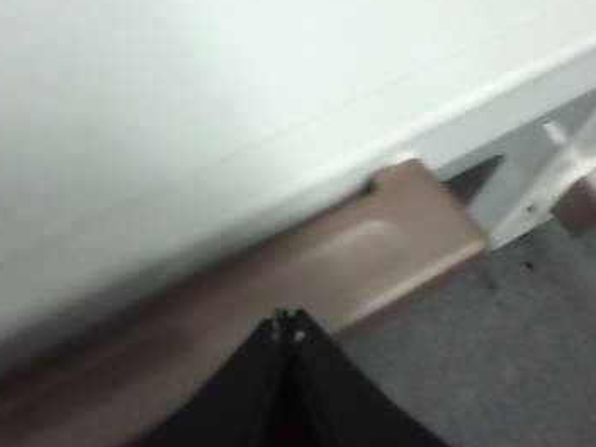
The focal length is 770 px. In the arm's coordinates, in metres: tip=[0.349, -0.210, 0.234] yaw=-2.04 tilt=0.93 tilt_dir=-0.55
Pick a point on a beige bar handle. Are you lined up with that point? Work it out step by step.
Beige bar handle: pixel (240, 316)
Spot straight below the gripper: (286, 393)
Error right in the picture ≈ -0.009 m
Error up in the picture ≈ 0.019 m
Picture right, in the arm's axes = (cos(yaw), sin(yaw)) = (cos(-2.04), sin(-2.04)) = (-0.452, -0.892)
Picture up, in the arm's axes = (-sin(yaw), cos(yaw)) = (0.892, -0.452)
Move = error right × picture right + error up × picture up = -0.009 × (-0.452, -0.892) + 0.019 × (0.892, -0.452) = (0.021, -0.001) m
Goal = tip + move = (0.349, -0.210) + (0.021, -0.001) = (0.370, -0.211) m
Length of the move = √(0.021² + (-0.001)²) = 0.021 m
Lined up (within 0.02 m)? 0.021 ≥ 0.02, so no
